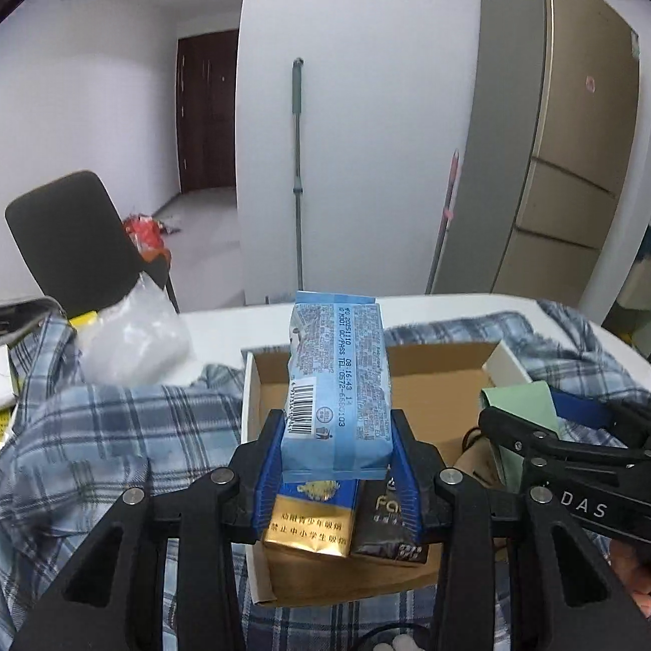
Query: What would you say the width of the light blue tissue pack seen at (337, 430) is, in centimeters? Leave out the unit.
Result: 4.0
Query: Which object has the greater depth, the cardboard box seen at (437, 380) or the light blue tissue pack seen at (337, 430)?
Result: cardboard box
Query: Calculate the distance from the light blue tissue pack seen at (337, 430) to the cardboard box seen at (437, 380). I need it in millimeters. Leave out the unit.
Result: 200
